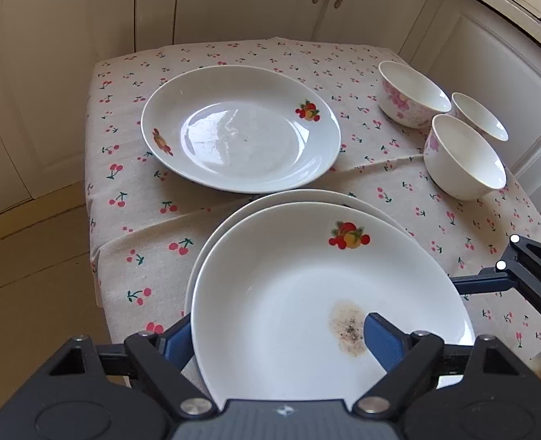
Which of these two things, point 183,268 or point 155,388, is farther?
point 183,268

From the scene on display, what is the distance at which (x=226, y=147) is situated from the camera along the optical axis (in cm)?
27.2

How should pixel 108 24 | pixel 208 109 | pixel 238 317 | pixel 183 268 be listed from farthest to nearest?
pixel 108 24, pixel 208 109, pixel 183 268, pixel 238 317

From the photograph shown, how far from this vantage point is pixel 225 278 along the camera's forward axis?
0.15m

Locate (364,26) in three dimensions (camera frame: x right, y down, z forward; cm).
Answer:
(26.9, -58.7, 73.8)

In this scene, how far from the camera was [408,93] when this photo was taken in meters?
0.38

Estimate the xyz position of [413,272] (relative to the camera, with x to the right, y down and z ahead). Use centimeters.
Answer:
(9.1, 3.2, 17.4)

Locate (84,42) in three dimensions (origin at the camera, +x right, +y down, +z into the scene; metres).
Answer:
(-0.386, -0.376, 0.456)

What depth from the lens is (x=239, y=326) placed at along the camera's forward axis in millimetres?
138

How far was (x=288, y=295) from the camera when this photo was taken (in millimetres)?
161

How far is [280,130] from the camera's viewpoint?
0.30 metres

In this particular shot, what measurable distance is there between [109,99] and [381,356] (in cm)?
35.3

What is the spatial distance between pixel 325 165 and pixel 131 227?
161 mm

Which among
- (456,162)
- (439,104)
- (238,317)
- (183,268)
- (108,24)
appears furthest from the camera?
(108,24)

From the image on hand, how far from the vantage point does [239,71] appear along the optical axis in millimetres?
305

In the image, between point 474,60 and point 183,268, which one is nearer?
point 183,268

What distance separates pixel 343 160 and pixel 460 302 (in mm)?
187

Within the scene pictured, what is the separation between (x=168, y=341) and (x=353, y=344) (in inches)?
3.87

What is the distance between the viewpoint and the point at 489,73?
2.065 feet

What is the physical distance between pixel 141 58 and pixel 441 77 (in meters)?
0.88

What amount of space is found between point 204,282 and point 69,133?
0.71 meters

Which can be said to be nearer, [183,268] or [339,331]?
[339,331]

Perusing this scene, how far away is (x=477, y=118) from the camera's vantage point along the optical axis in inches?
15.34
